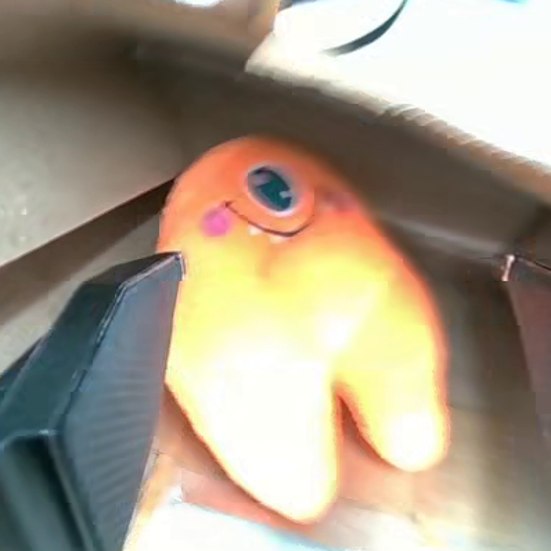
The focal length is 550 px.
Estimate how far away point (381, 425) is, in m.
0.163
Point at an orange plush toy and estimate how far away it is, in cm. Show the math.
Location: (303, 308)
Edge pixels: (176, 397), (403, 256)
Span in the image = √((403 − 176)² + (397 − 256)²) = 267 px
Actual span ≈ 8.6 cm
Depth = focal length × actual span ÷ span in the image = 550 × 8.6 ÷ 267 = 17.7 cm
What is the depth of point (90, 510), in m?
0.064
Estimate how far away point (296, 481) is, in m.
0.149
